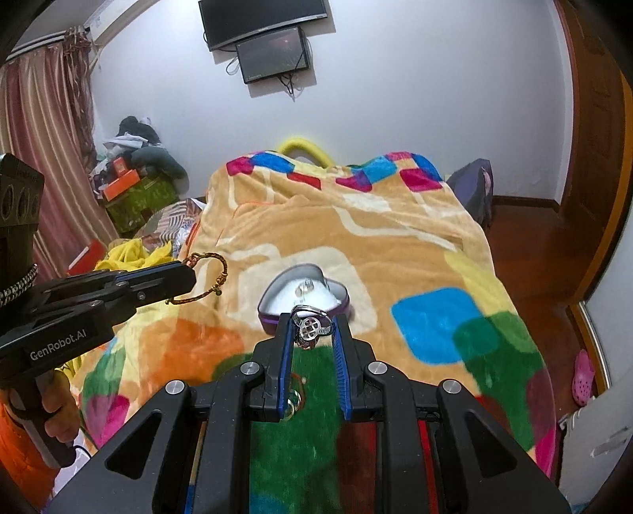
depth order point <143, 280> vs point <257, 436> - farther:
Point <257, 436>
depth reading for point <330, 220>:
41 centimetres
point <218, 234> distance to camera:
60 centimetres
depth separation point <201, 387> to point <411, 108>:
105 centimetres
